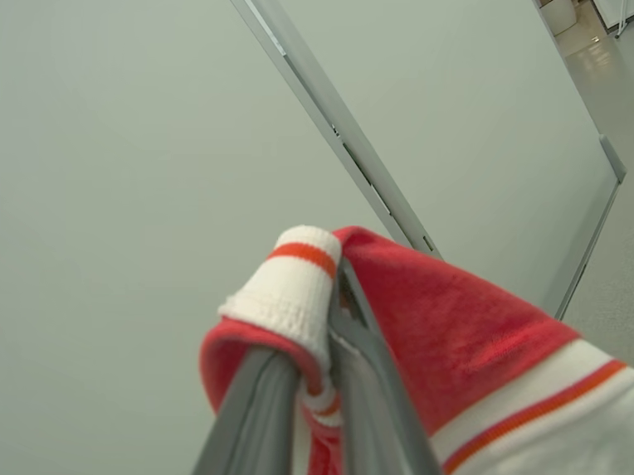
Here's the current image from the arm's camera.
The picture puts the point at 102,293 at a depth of 466 mm.
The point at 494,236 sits 931 mm from the camera.
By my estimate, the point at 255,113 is 640 mm from the camera.
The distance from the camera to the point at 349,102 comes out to 761 mm.
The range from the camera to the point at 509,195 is 990 mm.
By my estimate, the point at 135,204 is 506 mm from the camera.
